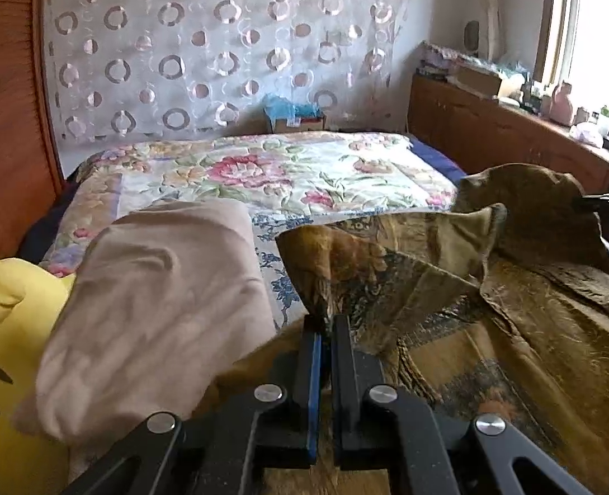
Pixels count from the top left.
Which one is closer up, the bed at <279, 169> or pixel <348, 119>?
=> The nearer one is the bed at <279, 169>.
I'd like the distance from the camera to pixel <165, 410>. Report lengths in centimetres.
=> I'd say 16.6 centimetres.
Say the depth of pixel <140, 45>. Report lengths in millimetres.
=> Roughly 1458 millimetres from the viewpoint.
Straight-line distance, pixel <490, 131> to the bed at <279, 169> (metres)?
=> Best guess: 1.191 metres.
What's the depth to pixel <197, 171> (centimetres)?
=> 107.6 centimetres.
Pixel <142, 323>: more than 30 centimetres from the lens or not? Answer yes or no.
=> no
